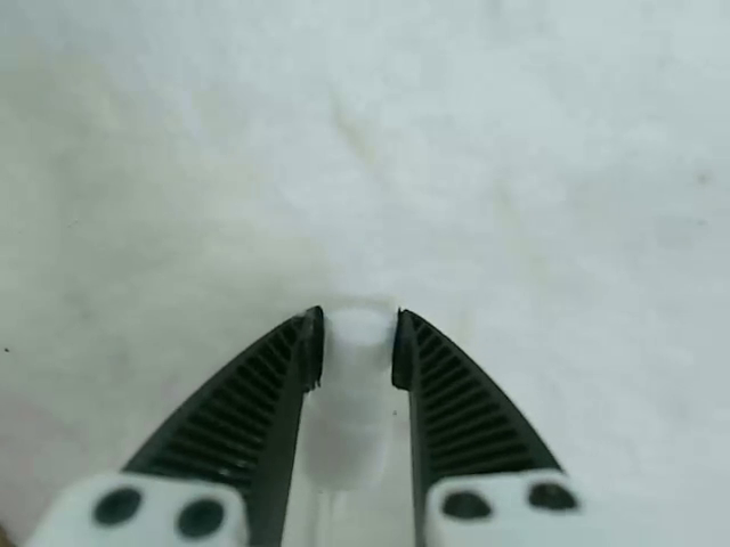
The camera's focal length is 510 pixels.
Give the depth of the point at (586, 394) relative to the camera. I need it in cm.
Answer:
It's about 14.2 cm away.
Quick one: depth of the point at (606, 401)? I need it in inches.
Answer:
5.6 in from the camera.
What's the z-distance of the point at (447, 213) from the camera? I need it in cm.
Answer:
Roughly 13.5 cm from the viewpoint.
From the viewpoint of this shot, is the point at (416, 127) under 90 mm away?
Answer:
No
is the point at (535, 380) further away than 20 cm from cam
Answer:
No
